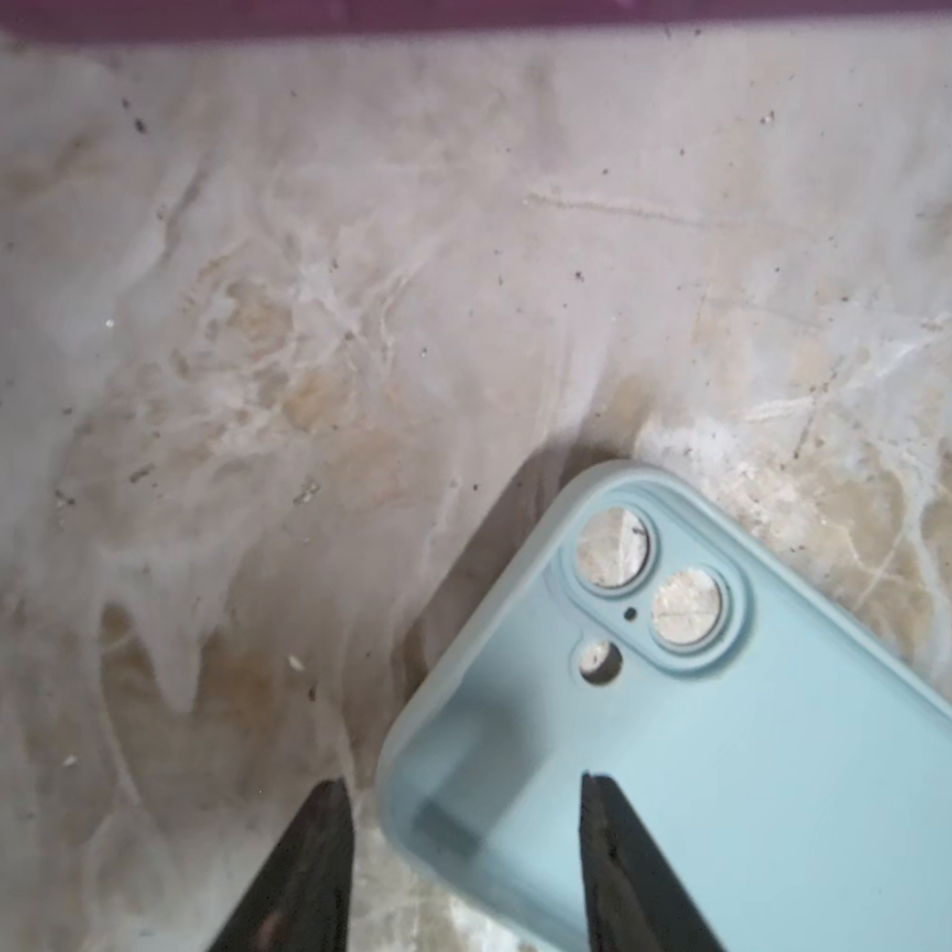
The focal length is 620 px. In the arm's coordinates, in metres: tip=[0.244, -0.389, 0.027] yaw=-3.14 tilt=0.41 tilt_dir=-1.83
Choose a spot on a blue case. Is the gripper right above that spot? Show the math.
Blue case: pixel (792, 795)
Spot straight below the gripper: (453, 763)
Gap right in the image ~ 0.065 m
Gap up in the image ~ -0.010 m
Image right, in the arm's axes = (cos(yaw), sin(yaw)) = (cos(-3.14), sin(-3.14)) = (-1.000, -0.002)
Image up, in the arm's axes = (-sin(yaw), cos(yaw)) = (0.002, -1.000)
Move = gap right * image right + gap up * image up = 0.065 * (-1.000, -0.002) + (-0.010) * (0.002, -1.000) = (-0.065, 0.010) m
Target = tip + move = (0.244, -0.389) + (-0.065, 0.010) = (0.179, -0.379) m
Length of the move = sqrt((-0.065)**2 + 0.010**2) = 0.066 m
Lined up (within 0.02 m)? 0.066 >= 0.02, so no
